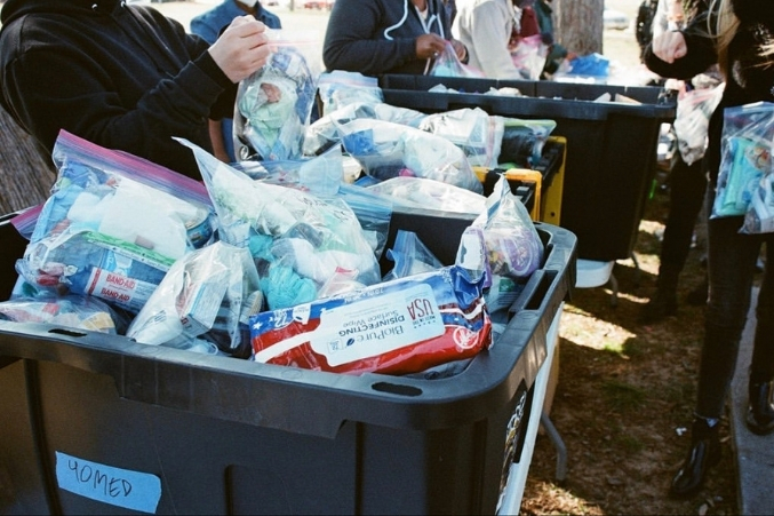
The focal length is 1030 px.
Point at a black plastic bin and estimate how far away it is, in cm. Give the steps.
Pixel: (588, 136)
Endpoints: (389, 74), (649, 187)
Span in the image = √((649 − 389)² + (187 − 74)²) = 283 px
Actual span ≈ 68.6 cm
Depth = focal length × actual span / span in the image = 1030 × 68.6 / 283 = 249.7 cm
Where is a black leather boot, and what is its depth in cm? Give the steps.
Pixel: (696, 460)
Endpoints: (681, 497), (716, 423)
Span in the image = √((716 − 681)² + (497 − 423)²) = 82 px
Actual span ≈ 18.8 cm
Depth = focal length × actual span / span in the image = 1030 × 18.8 / 82 = 236.1 cm
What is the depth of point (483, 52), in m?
3.546
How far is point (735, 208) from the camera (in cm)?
213.6
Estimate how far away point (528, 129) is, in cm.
225.3
